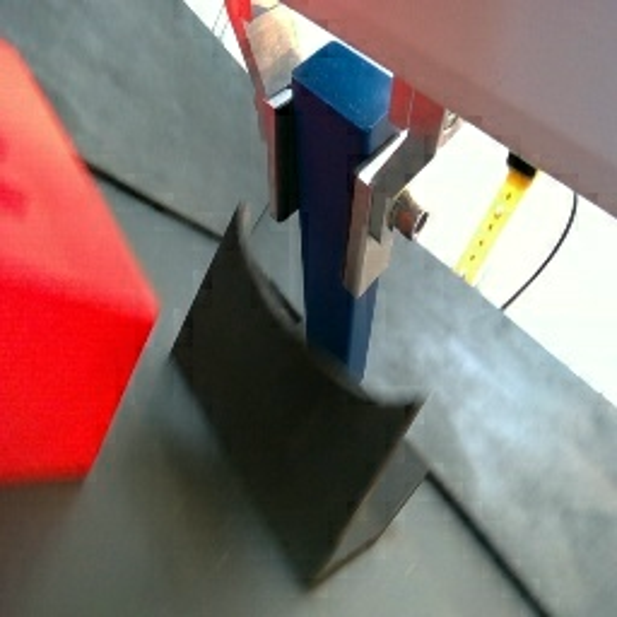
**What's the distance from my viewpoint to point (39, 140), in centimetres?**
About 15 cm from the camera.

**Point (466, 418) and point (271, 266): which of them is farther from the lens?**
Point (271, 266).

**Could you check if point (230, 422) is closer to the camera than 40 cm? Reply YES or NO.**
YES

**Looking at this photo, what's the depth of point (377, 353), in centimetres?**
I'd estimate 41 cm.

**between point (468, 143) and point (601, 461) which is further from camera**
Point (468, 143) is more distant.

**If I drew a straight line from point (466, 418) to point (377, 353), how long would it be, in centimetres?**
roughly 10 cm

**If you measured straight from point (271, 266) to point (468, 143) with a ruler, what would you get, in centimetres?**
I get 37 cm.

